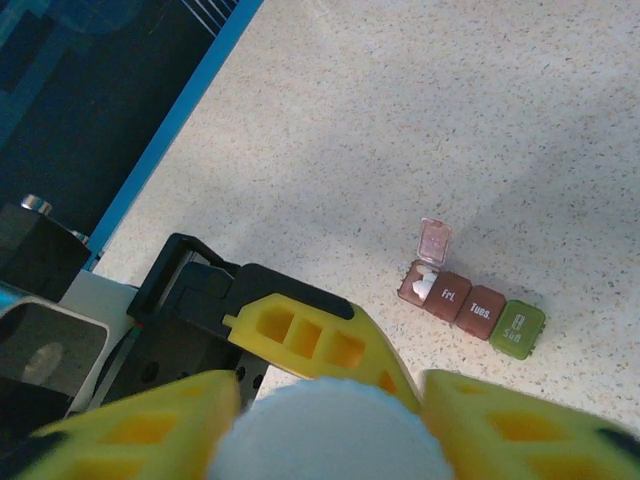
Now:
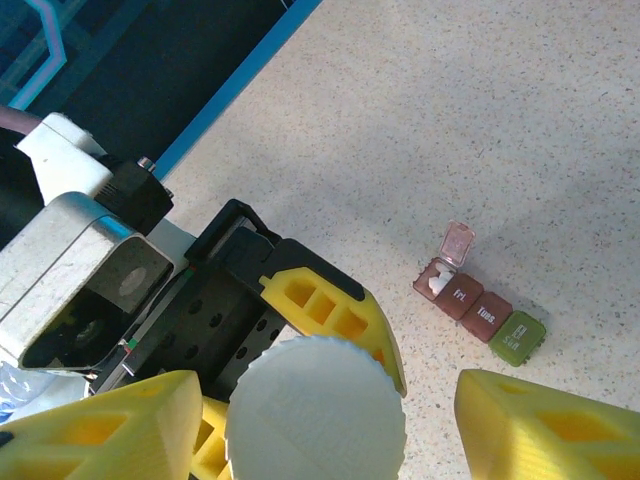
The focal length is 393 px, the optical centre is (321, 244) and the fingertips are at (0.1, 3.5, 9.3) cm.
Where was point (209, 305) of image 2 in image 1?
[168, 366]
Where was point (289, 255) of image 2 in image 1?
[253, 283]
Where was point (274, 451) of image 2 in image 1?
out of view
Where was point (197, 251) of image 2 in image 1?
[142, 303]
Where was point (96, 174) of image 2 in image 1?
out of view
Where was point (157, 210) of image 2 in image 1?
[69, 263]
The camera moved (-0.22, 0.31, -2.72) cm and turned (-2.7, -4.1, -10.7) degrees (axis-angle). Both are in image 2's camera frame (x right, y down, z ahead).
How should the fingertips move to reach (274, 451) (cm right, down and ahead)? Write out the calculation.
Same point in image 1: out of view, so can't triangulate
Depth by eye ≈ 8.5 cm
Right of the camera = (x - centre x) · depth / focal length = (274 - 321) · 8.5 / 393 = -1.0 cm
Down from the camera = (y - centre y) · depth / focal length = (451 - 244) · 8.5 / 393 = 4.5 cm
From the fingertips = (right, down, depth) - fingertips = (-1.0, 4.5, 8.5) - (0.1, 3.5, 9.3) = (-1.1, 1.0, -0.8) cm
Would the fingertips close on that exact spot? yes
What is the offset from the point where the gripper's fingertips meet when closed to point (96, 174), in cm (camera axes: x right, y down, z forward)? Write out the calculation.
Same point in image 1: out of view, so can't triangulate
Depth by eye ≈ 11.2 cm
Right of the camera = (x - centre x) · depth / focal length = (96 - 321) · 11.2 / 393 = -6.4 cm
Down from the camera = (y - centre y) · depth / focal length = (174 - 244) · 11.2 / 393 = -2.0 cm
From the fingertips = (right, down, depth) - fingertips = (-6.4, -2.0, 11.2) - (0.1, 3.5, 9.3) = (-6.5, -5.5, 1.9) cm
Would the fingertips close on that exact spot? no
